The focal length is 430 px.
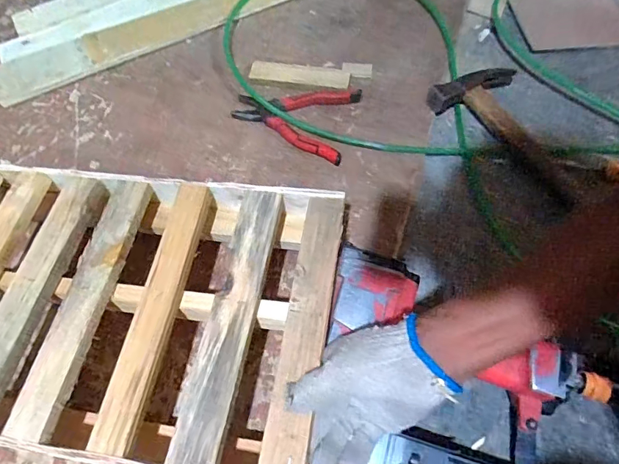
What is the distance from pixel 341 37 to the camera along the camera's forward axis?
0.751m

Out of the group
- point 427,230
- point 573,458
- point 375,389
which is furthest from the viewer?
point 427,230

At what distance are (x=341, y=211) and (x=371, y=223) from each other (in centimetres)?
11.9

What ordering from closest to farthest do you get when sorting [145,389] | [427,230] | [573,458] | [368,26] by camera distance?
1. [145,389]
2. [573,458]
3. [427,230]
4. [368,26]

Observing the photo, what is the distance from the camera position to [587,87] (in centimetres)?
66.7

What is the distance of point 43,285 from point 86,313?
0.216 feet

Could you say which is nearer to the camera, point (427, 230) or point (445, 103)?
point (427, 230)

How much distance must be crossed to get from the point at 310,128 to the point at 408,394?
16.04 inches

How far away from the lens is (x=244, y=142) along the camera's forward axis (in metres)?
0.643

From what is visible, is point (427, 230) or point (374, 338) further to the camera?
point (427, 230)

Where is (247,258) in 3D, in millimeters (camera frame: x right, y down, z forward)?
(-63, 27, 445)

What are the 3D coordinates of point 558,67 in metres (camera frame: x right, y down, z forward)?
(0.388, -0.256, 0.679)

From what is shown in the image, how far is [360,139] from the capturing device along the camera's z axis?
0.617 metres

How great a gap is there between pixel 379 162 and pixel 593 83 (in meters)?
0.367

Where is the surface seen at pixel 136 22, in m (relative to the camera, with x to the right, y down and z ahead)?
(-0.321, -0.390, 0.810)

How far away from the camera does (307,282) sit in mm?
428

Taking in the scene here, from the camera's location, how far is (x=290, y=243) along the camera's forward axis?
50.9 cm

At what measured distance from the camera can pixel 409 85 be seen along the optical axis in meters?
0.681

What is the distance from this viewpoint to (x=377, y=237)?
563mm

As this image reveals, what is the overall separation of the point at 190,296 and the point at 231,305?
2.29 inches

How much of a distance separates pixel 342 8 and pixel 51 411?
72.7 cm

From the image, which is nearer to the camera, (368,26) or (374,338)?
(374,338)

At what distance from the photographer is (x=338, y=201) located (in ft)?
1.532
